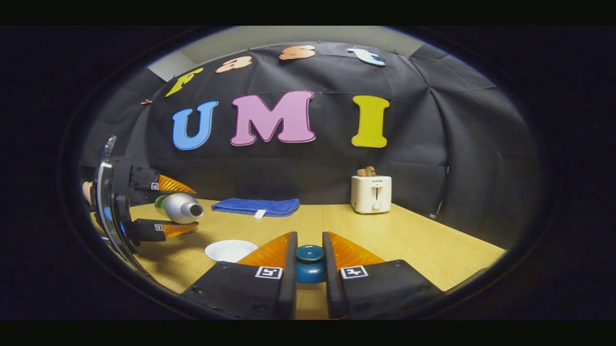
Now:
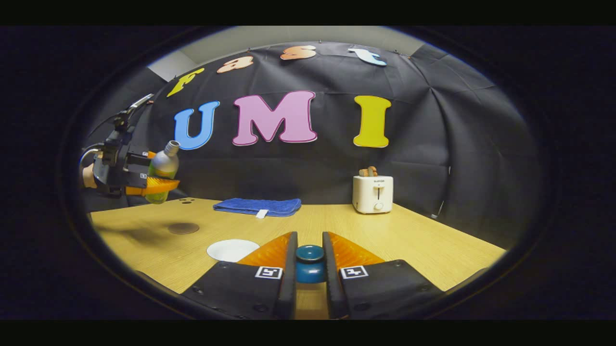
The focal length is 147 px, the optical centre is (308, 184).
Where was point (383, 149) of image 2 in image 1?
[382, 149]
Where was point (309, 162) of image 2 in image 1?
[307, 162]
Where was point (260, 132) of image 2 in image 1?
[258, 132]
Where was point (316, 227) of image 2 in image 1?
[314, 227]
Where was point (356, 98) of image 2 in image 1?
[354, 98]
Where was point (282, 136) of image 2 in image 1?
[280, 136]
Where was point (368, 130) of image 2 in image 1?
[367, 130]
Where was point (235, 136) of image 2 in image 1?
[233, 136]
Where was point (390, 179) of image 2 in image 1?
[388, 178]
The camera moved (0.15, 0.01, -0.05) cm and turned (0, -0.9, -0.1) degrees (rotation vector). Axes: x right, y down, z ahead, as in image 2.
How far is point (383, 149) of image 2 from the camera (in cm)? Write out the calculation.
Same point in image 1: (382, 149)
Lens distortion: too large to triangulate
Depth ≈ 58.5 cm
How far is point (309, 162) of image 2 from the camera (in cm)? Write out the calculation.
Same point in image 1: (307, 162)
Lens distortion: small
Corrected for the turn = (307, 162) rotated by (0, 0.9, 0.1) degrees = (309, 162)
Shift in x = 309 - 309 = 0 px, too small to triangulate
Depth ≈ 61.6 cm
